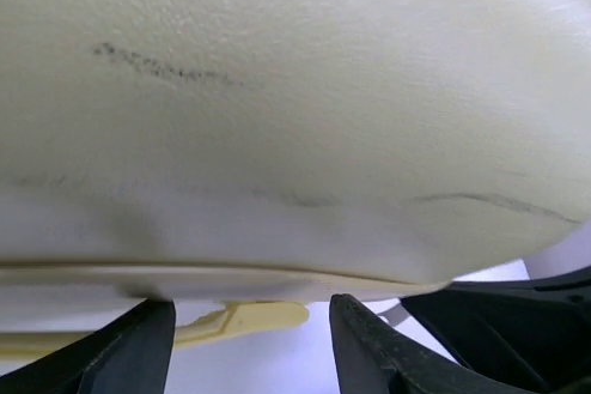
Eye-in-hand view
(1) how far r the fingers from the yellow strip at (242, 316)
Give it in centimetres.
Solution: Roughly 5.1 centimetres
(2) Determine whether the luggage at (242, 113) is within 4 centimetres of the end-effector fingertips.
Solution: No
